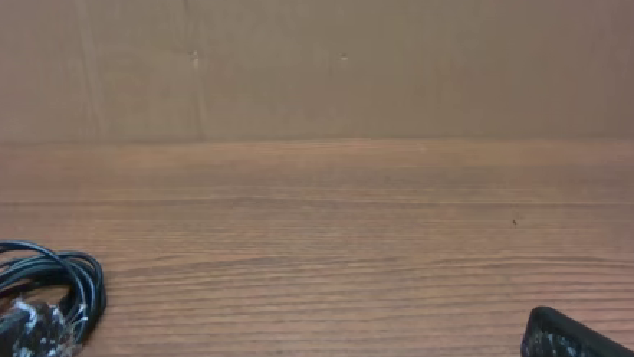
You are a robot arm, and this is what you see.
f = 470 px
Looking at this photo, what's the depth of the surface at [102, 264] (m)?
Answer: About 0.406 meters
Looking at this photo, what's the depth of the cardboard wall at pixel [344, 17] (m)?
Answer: About 0.567 meters
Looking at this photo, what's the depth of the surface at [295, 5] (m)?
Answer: About 0.560 meters
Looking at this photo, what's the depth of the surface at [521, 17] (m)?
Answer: About 0.562 meters
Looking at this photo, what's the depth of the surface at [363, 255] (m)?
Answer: About 0.413 meters
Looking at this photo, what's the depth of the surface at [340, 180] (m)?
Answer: About 0.535 meters
